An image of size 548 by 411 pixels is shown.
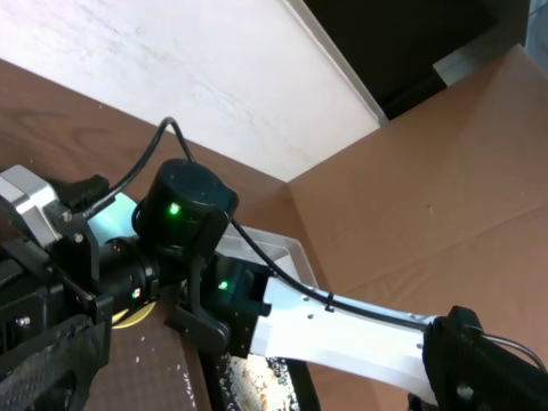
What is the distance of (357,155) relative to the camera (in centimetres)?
118.3

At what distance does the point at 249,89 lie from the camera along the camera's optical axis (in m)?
0.79

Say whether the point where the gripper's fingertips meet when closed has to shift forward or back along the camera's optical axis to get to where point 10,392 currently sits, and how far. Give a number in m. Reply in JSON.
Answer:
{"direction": "back", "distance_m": 0.032}

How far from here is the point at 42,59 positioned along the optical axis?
0.55 metres

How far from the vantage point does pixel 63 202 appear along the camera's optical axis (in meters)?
0.22

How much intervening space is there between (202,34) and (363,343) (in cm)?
54.8

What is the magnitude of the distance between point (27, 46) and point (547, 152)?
1.12 metres

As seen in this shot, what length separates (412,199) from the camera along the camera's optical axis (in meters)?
1.07

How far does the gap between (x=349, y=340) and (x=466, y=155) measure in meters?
0.89

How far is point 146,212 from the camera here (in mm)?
286

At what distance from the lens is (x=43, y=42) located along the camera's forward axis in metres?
0.53

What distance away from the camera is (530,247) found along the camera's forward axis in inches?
36.24

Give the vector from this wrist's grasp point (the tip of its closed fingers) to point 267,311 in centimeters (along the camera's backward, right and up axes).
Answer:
(-21.6, 0.0, -5.5)

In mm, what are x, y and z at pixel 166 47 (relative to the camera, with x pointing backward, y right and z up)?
(-618, -183, 268)

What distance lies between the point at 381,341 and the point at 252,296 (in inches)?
4.55

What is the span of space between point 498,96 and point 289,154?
1.915 feet

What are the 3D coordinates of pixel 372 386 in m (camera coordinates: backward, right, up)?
(-1.025, 0.270, -0.497)

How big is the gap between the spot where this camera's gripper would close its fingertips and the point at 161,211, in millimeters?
201

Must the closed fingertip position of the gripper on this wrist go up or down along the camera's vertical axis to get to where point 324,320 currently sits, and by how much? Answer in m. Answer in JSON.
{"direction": "down", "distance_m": 0.064}

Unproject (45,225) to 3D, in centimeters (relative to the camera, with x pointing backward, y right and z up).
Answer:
(-21.7, -13.9, -1.2)

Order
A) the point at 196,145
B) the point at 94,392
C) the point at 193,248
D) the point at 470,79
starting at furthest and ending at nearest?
the point at 470,79, the point at 196,145, the point at 94,392, the point at 193,248

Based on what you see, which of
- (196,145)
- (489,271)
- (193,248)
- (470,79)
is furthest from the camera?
(470,79)

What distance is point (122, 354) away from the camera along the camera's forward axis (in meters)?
0.46

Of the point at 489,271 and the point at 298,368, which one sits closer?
the point at 298,368

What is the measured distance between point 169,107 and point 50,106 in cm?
23.5

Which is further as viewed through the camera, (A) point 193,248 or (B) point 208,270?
(B) point 208,270

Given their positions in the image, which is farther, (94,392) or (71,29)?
(71,29)
